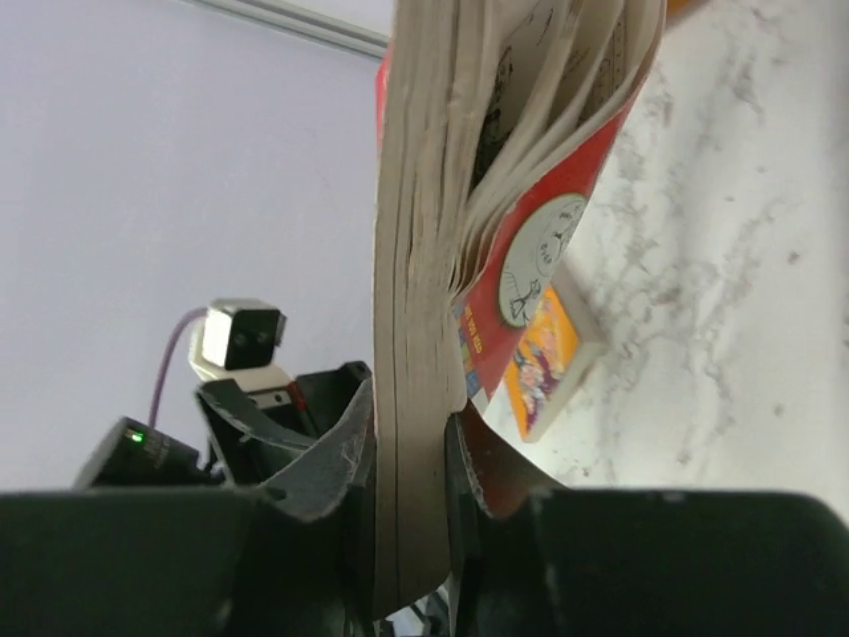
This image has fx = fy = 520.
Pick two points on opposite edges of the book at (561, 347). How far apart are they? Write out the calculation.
True size ≈ 13.3 cm
Opposite edges: (520, 432), (584, 301)
Size in the image = sqrt((584 - 520)^2 + (432 - 301)^2) = 146 px
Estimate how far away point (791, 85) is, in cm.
28.2
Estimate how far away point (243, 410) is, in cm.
26.8
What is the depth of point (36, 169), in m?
0.68
